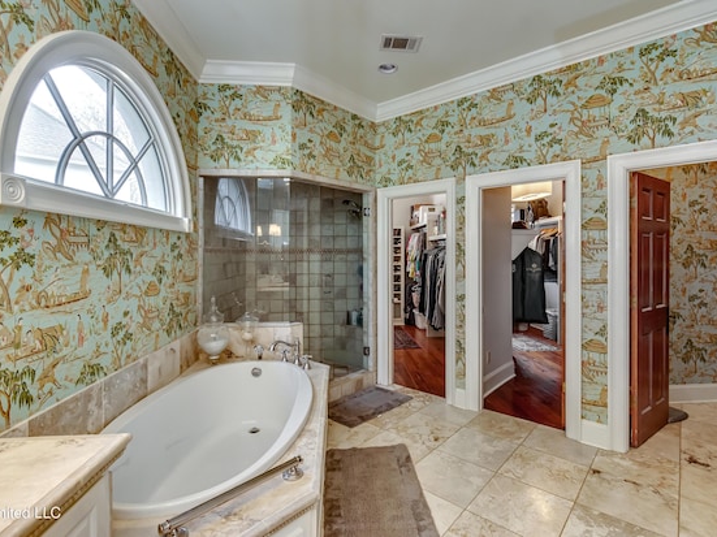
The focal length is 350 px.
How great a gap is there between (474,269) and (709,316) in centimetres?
213

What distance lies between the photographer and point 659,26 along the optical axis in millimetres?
2039

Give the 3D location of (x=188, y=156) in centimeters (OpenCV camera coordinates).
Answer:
(-119, -78, 250)

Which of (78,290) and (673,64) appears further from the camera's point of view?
(673,64)

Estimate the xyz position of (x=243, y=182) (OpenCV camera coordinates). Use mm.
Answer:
(-906, -683, 2835)

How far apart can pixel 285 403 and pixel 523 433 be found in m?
1.67

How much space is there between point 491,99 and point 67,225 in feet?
9.17

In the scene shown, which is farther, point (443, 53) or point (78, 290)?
point (443, 53)

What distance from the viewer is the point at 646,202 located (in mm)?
2307

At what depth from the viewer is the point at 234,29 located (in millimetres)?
2241

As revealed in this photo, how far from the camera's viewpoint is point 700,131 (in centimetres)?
195

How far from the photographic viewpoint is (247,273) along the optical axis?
299 centimetres

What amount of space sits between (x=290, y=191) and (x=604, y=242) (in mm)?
2294

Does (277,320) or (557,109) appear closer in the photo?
(557,109)

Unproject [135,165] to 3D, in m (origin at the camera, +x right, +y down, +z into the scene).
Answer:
(-1.28, -0.59, 2.08)

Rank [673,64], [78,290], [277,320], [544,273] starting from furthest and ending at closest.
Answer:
[544,273]
[277,320]
[673,64]
[78,290]

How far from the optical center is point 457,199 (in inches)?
115

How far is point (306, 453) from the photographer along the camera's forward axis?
139 cm

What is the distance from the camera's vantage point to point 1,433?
1.18 meters

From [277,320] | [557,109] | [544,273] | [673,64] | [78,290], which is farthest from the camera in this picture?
[544,273]

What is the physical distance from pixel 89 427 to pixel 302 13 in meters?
2.40

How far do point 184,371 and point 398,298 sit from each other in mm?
4488

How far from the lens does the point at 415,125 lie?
10.4ft
